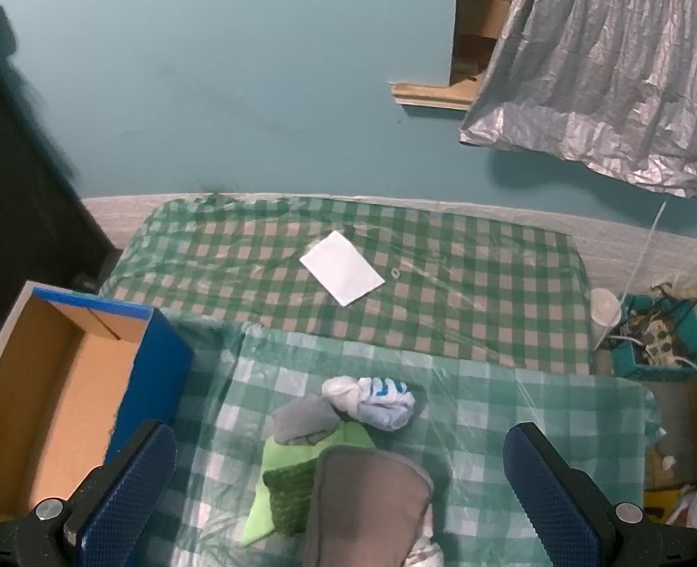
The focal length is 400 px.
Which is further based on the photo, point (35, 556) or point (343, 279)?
point (343, 279)

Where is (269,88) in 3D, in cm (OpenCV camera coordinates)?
(-16.0, -40.6, 76.1)

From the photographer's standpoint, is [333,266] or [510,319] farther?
[333,266]

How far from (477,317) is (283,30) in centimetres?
71.1

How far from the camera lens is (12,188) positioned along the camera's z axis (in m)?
0.816

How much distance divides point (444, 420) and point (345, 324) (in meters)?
0.459

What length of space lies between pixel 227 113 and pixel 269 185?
237 millimetres

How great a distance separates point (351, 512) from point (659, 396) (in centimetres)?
131.1

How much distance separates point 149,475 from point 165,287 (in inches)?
38.15

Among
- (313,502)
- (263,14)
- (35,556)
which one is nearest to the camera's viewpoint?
(35,556)

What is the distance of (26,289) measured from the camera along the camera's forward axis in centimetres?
56.0

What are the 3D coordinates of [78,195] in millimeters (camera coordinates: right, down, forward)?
(-890, -308, 1104)

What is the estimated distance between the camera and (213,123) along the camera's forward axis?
850mm

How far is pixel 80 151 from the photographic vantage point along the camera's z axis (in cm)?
93.8

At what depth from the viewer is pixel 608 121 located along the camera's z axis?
2.022 ft

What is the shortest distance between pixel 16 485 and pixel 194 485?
11.28 inches

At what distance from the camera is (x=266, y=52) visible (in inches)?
27.06

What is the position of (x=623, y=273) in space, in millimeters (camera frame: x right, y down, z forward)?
(846, -45, 1035)

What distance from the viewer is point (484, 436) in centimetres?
40.0

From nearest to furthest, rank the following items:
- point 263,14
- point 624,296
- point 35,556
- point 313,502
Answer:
point 35,556, point 313,502, point 263,14, point 624,296

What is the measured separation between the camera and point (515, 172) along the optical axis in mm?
848

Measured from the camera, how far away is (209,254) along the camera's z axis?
1017mm

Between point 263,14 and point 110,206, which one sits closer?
point 263,14
